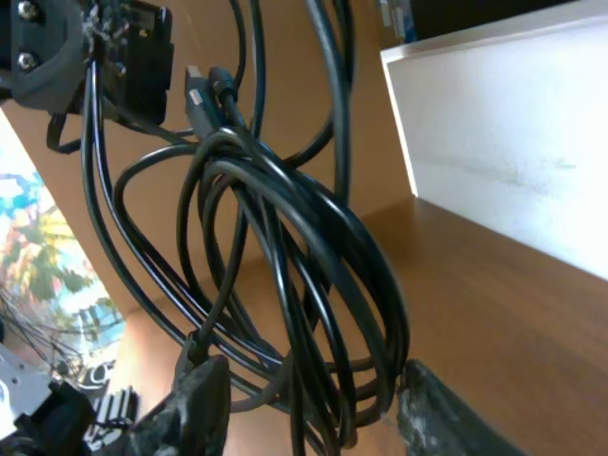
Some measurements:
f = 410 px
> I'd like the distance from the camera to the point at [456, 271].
roughly 747 mm
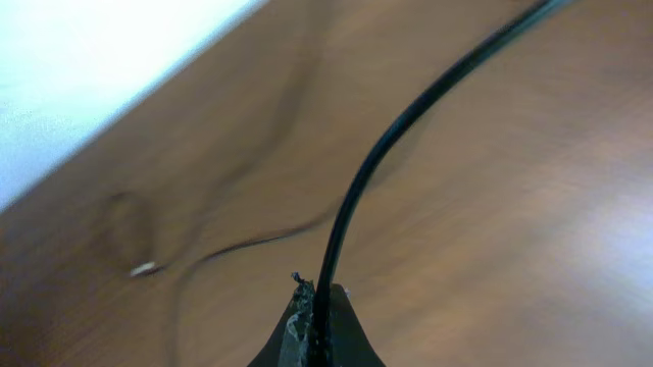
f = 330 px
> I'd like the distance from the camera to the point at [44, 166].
roughly 507 mm
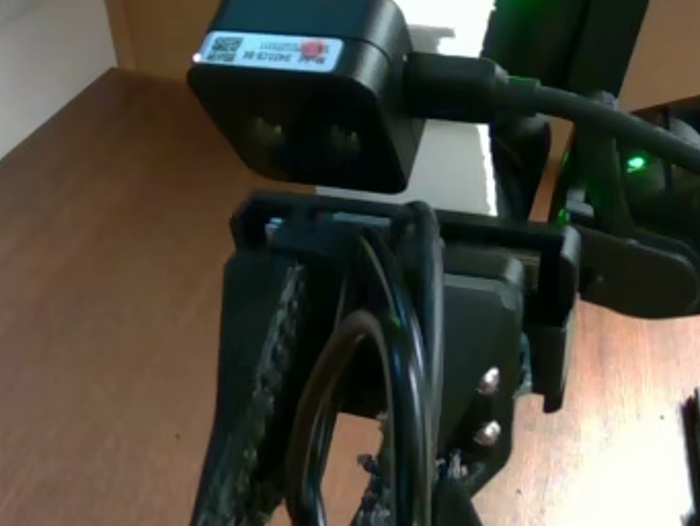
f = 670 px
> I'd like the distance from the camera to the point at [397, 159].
roughly 144 mm
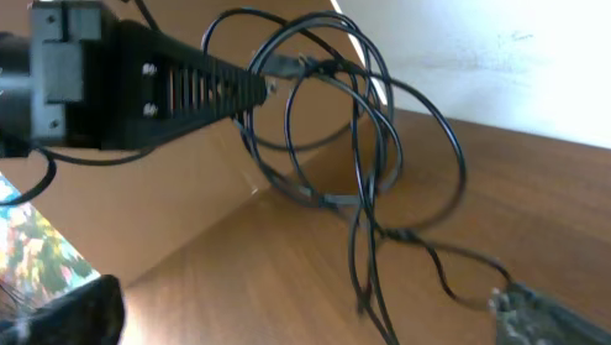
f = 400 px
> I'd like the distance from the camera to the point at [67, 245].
roughly 2479 mm
